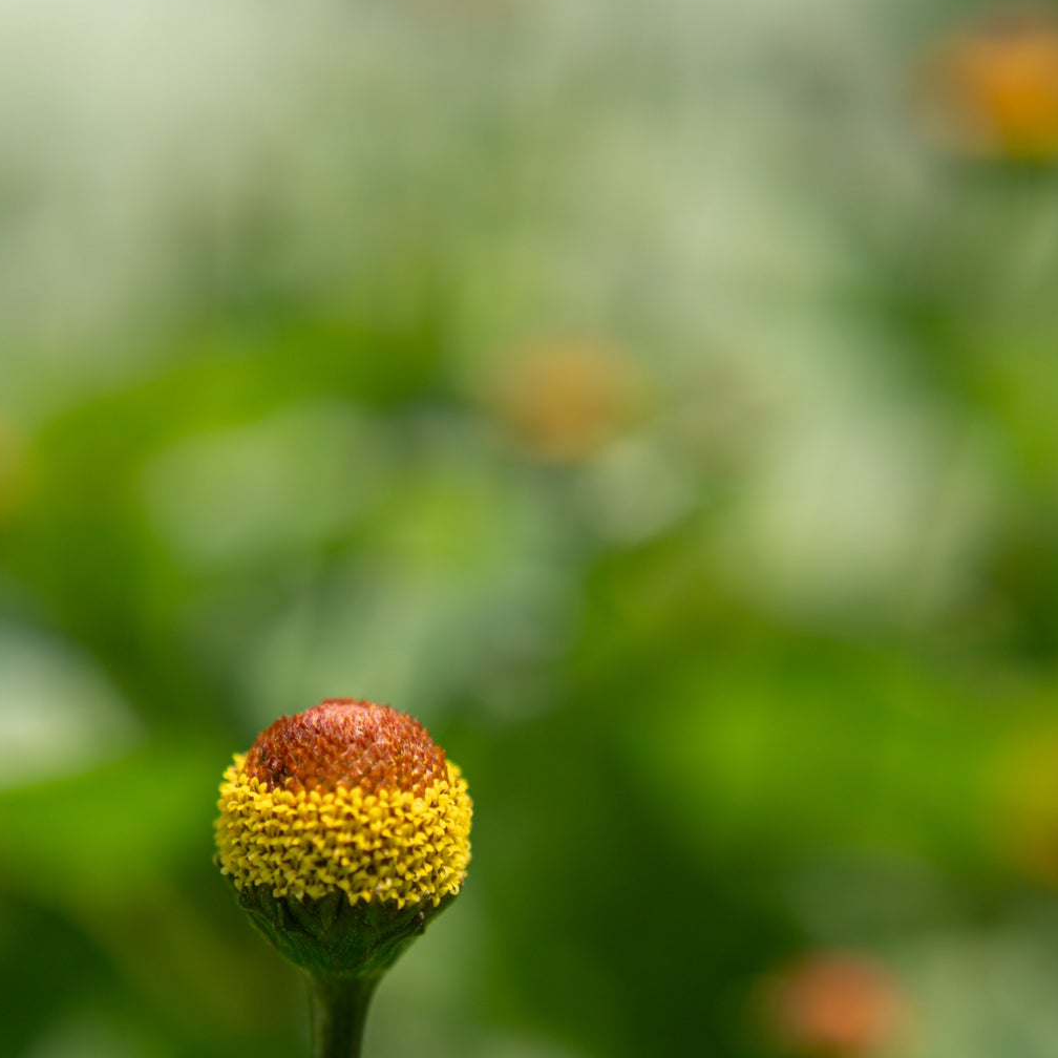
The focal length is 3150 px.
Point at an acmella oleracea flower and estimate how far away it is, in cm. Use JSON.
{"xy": [344, 834], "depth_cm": 16.2}
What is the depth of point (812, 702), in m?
0.315
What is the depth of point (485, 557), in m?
0.333
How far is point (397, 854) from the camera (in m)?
0.162
